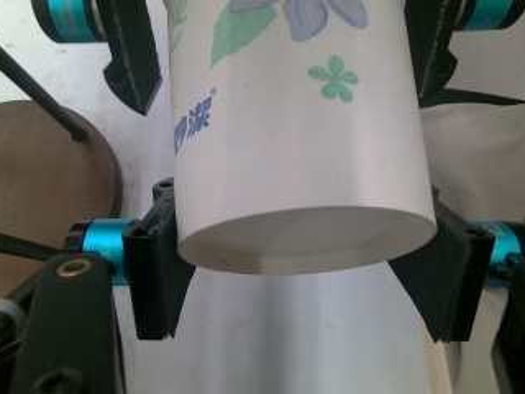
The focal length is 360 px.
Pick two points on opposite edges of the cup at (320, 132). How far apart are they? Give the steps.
Actual span ≈ 4.6 cm
Edges: (175, 140), (421, 127)
Apparent span = √((421 − 175)² + (140 − 127)²) = 246 px
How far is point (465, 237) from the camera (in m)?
0.070
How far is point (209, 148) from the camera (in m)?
0.059
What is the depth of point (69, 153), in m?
0.184
